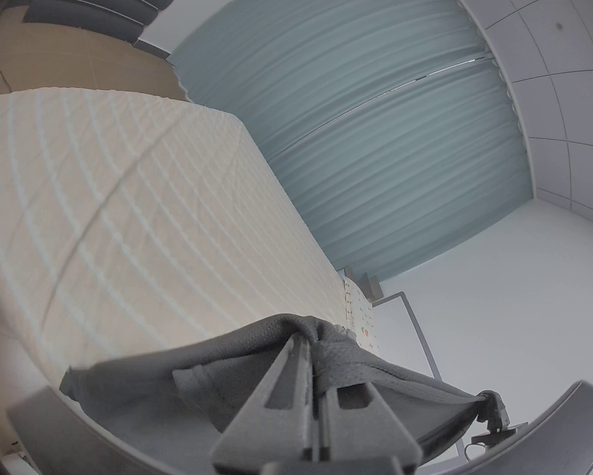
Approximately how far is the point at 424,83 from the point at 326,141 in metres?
1.049

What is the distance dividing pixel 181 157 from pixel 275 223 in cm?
56.1

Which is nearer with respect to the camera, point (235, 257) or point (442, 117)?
point (235, 257)

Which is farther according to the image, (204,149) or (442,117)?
(442,117)

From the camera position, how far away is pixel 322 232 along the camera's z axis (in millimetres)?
1870

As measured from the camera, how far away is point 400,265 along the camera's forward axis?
1.891 m

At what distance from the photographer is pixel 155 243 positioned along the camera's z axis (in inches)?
15.17

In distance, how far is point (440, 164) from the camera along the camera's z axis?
55.38 inches

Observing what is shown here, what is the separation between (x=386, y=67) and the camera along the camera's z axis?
3.821 ft

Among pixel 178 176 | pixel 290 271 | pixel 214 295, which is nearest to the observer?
pixel 214 295

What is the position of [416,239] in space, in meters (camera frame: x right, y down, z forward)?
(1.229, 0.021, 1.748)

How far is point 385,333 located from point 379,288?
23.25 inches

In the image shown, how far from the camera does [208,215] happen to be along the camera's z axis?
0.584 metres

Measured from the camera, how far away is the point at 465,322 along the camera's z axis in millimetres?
1027

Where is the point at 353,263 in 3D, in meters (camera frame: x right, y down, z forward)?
(0.603, 0.277, 1.969)

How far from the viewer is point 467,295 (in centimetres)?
118.2

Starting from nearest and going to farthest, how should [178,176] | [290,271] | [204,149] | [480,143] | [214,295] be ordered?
[214,295] < [178,176] < [204,149] < [290,271] < [480,143]

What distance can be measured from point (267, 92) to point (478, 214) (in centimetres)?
242.9

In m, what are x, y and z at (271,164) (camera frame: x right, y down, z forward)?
(-0.236, -0.661, 1.673)

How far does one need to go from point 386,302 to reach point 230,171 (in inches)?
67.24

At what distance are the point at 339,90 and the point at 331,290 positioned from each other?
5.214 feet

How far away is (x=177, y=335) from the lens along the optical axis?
33.2 cm
